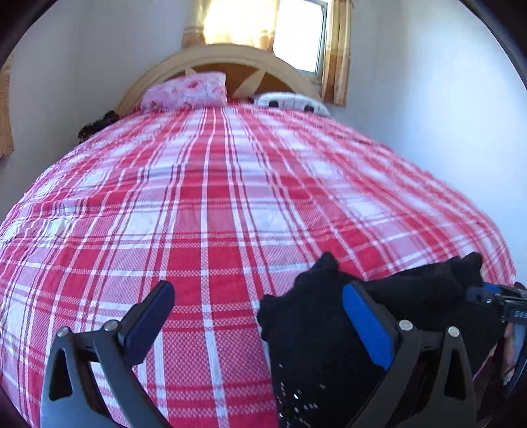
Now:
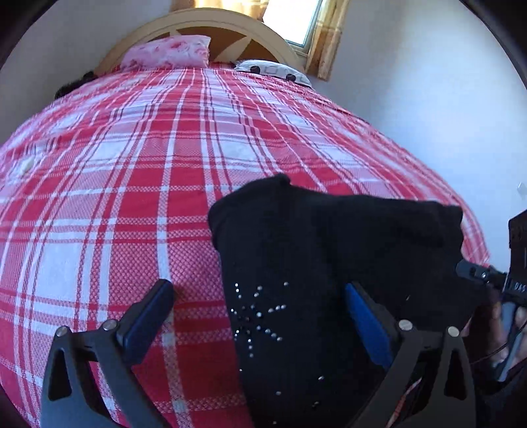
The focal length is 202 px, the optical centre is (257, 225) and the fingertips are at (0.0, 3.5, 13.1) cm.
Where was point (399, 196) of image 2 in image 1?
[424, 248]
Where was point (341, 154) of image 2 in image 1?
[368, 208]
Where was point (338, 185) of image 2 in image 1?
[367, 249]
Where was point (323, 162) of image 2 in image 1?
[352, 223]
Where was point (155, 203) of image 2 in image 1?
[198, 290]
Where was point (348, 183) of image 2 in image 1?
[376, 245]
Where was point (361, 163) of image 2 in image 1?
[388, 215]
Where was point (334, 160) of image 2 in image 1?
[362, 217]
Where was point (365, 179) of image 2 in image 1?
[392, 236]
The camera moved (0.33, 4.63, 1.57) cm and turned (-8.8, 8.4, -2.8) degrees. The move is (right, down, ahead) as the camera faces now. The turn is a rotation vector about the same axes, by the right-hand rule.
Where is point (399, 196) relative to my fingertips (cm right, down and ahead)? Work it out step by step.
Same point in image 1: (424, 248)
Lens distortion: too large to triangulate
Depth by eye: about 22.0 cm
Right of the camera: about 19.0 cm
Down from the camera: about -3.9 cm
Offset = (right, down, depth) - fingertips = (19.0, -3.9, 22.0) - (0.0, 3.5, 13.1) = (19.0, -7.4, 8.9) cm
Would closing now pinch that exact spot? no
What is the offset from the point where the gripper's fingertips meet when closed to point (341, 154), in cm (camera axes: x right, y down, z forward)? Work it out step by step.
Same point in image 1: (368, 208)
Lens distortion: too large to triangulate
Depth by eye: about 28.8 cm
Right of the camera: about 13.4 cm
Down from the camera: about -11.3 cm
Offset = (right, down, depth) - fingertips = (13.4, -11.3, 28.8) - (0.0, 3.5, 13.1) = (13.4, -14.8, 15.7) cm
Would closing now pinch that exact spot? no
